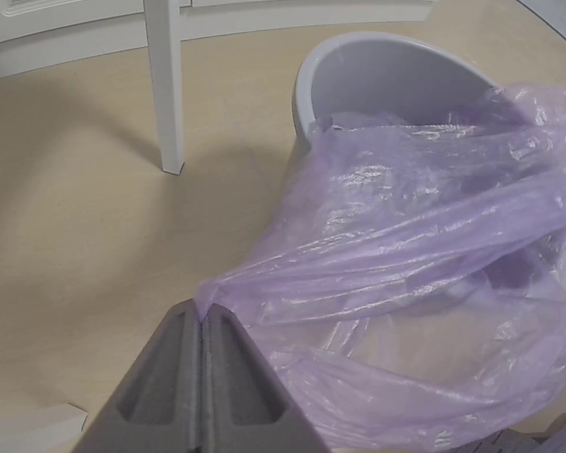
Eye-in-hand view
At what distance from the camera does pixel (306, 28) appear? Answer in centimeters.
around 65.0 centimeters

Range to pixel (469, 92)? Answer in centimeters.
around 25.7 centimeters

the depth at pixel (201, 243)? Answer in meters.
around 0.364 meters

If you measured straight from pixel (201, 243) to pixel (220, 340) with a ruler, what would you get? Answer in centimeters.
around 29.9 centimeters

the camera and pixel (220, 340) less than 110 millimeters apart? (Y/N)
Y

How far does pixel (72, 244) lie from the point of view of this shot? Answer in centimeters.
around 31.5 centimeters

